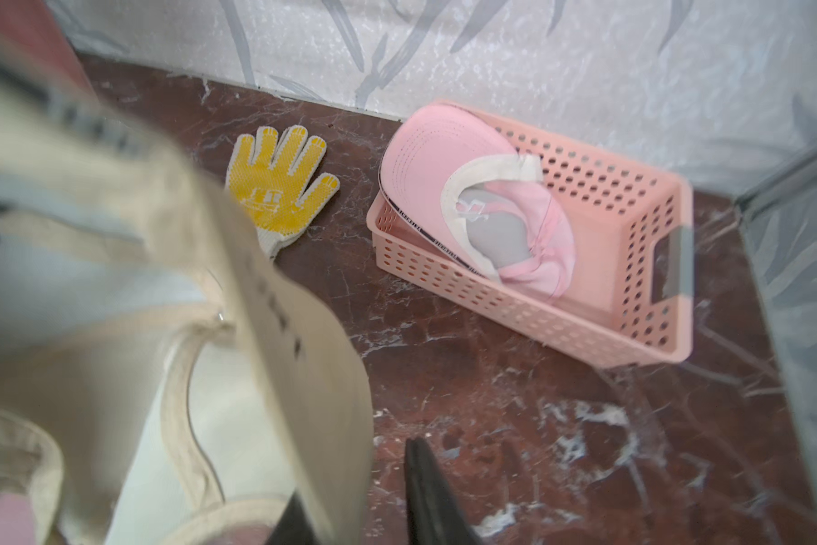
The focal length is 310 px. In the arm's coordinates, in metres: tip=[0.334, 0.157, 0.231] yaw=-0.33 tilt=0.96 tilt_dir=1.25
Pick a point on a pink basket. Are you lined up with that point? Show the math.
Pink basket: at (622, 316)
Spot straight below the gripper: (373, 449)
Offset right in the image ≈ 0.265 m
Offset up in the image ≈ 0.121 m
Image right, in the arm's axes = (cos(yaw), sin(yaw)) = (cos(-0.33), sin(-0.33)) = (0.946, -0.324)
Image up, in the arm's axes = (-sin(yaw), cos(yaw)) = (0.324, 0.946)
Move = offset right · image right + offset up · image up = 0.265 · (0.946, -0.324) + 0.121 · (0.324, 0.946) = (0.290, 0.029) m
Goal = tip + move = (0.334, 0.157) + (0.290, 0.029) = (0.624, 0.186) m
Length of the move = √(0.290² + 0.029²) = 0.291 m
Lined up (within 0.02 m)? 0.291 ≥ 0.02, so no
